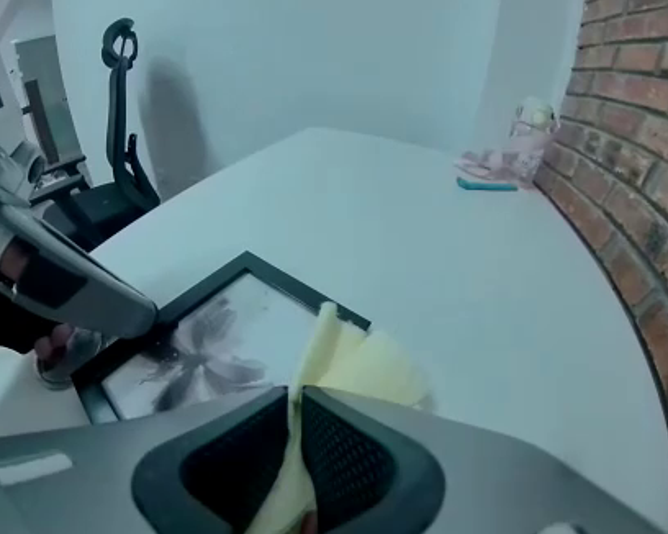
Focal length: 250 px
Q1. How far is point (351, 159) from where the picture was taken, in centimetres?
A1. 43.0

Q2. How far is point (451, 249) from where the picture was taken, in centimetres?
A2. 25.0

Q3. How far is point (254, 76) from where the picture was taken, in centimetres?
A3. 73.1

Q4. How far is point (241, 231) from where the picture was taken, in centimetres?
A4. 22.8

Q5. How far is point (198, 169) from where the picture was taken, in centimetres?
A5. 105.7

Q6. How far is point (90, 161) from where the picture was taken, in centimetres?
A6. 124.7

